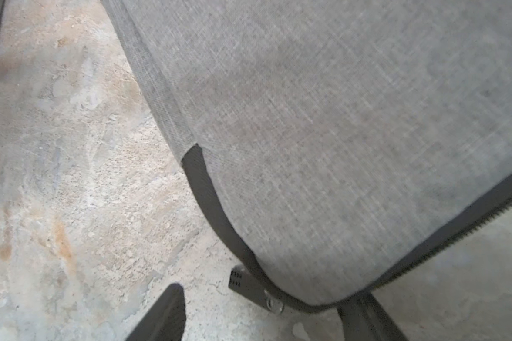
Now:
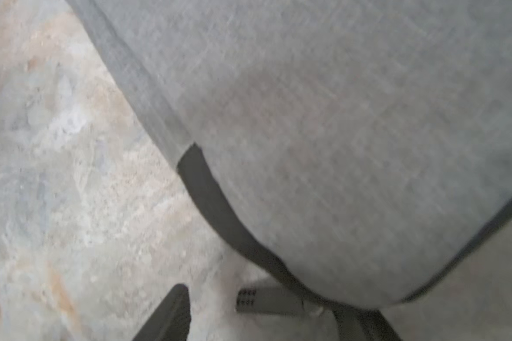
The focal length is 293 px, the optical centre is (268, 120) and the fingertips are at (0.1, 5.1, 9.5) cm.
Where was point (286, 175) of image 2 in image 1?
[262, 179]
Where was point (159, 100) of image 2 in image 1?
[171, 103]
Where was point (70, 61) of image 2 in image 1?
[95, 46]
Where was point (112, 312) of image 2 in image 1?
[103, 264]
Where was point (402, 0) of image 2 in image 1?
[375, 50]
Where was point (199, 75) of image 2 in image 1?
[206, 88]
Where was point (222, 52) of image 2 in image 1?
[227, 71]
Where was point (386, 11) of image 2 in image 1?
[362, 57]
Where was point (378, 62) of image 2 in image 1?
[350, 98]
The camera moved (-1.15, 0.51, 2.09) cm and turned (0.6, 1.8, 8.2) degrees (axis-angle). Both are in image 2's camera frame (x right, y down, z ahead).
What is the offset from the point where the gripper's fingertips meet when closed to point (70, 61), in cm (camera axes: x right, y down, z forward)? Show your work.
Same point in image 1: (95, 46)
Lens distortion: small, but non-square pixels can throw off triangulation
Depth by eye ≈ 16.8 cm
Right of the camera ≈ -11.3 cm
Down from the camera ≈ -3.1 cm
From the fingertips = (right, down, depth) - fingertips = (-11.3, -3.1, 16.8) - (0.1, 5.1, 9.5) = (-11.4, -8.2, 7.3) cm
Between the fingers? no
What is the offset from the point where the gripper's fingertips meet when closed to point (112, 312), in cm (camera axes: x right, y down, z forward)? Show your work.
Same point in image 1: (103, 264)
Lens distortion: small
Without the rotation = (103, 264) rotated by (-0.6, -1.8, -8.2) degrees = (113, 294)
Parallax in y = 294 - 312 = -18 px
Pixels from centre = 294 - 120 = 174 px
Depth = (focal length · move down - pixels from centre · move ahead) / parallax = (293 · 0.51 - 174 · 2.09) / (-18) = (149.43 - 363.66) / (-18) = -214.23 / (-18) = 11.9 cm
Right of the camera ≈ -6.3 cm
Down from the camera ≈ 7.3 cm
From the fingertips = (right, down, depth) - fingertips = (-6.3, 7.3, 11.9) - (0.1, 5.1, 9.5) = (-6.4, 2.2, 2.4) cm
Between the fingers? no
